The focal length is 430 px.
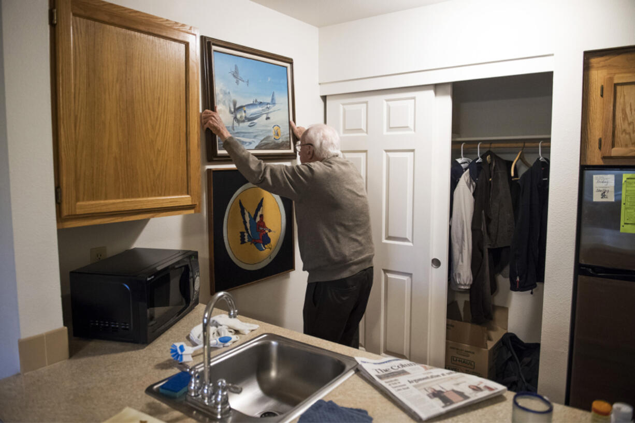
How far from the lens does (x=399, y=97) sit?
111 inches

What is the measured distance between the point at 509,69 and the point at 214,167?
5.69ft

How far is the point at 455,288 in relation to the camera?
118 inches

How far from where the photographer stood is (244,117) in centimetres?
249

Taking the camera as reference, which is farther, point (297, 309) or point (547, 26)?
point (297, 309)

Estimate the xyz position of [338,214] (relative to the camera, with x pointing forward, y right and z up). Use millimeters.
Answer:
(2246, 113, -16)

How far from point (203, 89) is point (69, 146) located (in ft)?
3.35

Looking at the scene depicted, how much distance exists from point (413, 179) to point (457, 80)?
0.66 metres

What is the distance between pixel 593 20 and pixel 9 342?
2817mm

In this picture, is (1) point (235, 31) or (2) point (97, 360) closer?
(2) point (97, 360)

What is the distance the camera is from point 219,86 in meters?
2.33

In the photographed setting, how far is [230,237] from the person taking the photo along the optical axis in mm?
2424

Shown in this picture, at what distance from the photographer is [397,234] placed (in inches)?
114

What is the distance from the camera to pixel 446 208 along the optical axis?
8.98ft

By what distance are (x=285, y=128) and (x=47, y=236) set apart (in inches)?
65.8

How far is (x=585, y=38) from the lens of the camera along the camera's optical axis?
2.15 meters

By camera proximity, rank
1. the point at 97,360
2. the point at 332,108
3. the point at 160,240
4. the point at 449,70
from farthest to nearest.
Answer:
the point at 332,108
the point at 449,70
the point at 160,240
the point at 97,360

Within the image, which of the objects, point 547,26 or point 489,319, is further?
point 489,319

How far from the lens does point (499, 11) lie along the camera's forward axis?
238 centimetres

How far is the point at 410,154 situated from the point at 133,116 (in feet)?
5.88

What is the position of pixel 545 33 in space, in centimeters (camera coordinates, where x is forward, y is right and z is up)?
(226, 120, 94)

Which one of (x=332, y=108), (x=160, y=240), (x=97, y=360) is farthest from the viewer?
(x=332, y=108)

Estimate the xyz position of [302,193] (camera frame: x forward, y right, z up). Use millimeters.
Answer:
(2172, -75, 92)
